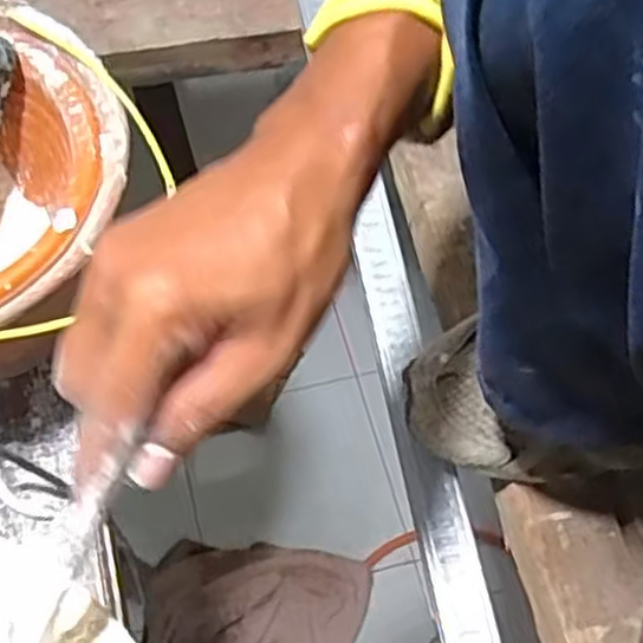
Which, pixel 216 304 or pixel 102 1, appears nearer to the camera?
pixel 216 304

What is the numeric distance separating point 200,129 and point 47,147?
1.788 feet

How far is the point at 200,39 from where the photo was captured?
783 mm

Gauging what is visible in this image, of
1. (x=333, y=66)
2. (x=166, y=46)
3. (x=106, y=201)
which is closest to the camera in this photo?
(x=333, y=66)

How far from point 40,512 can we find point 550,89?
20.90 inches

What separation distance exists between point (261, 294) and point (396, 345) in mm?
361

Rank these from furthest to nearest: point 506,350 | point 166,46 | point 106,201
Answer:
point 166,46, point 106,201, point 506,350

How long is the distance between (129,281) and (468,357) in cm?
32.5

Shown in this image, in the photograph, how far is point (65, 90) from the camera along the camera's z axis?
57.2 centimetres

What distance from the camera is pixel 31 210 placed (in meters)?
0.688

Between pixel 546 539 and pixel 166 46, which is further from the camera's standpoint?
pixel 166 46

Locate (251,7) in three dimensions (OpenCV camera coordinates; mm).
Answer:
(-67, -297, 801)

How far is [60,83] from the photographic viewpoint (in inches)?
22.59

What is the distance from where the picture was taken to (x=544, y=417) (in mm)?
453

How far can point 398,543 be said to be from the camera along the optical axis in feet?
5.708

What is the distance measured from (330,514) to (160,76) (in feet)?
3.535

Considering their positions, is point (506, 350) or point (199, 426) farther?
point (506, 350)

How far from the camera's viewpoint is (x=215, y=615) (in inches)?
64.14

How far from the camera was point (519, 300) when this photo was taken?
0.351 meters

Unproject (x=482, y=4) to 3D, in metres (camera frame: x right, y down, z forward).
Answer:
(0.043, -0.086, 0.233)

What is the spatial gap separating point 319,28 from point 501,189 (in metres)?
0.129

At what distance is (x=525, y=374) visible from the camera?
0.418 meters

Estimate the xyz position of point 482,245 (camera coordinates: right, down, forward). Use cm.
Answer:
(6.2, -3.0, 34.1)
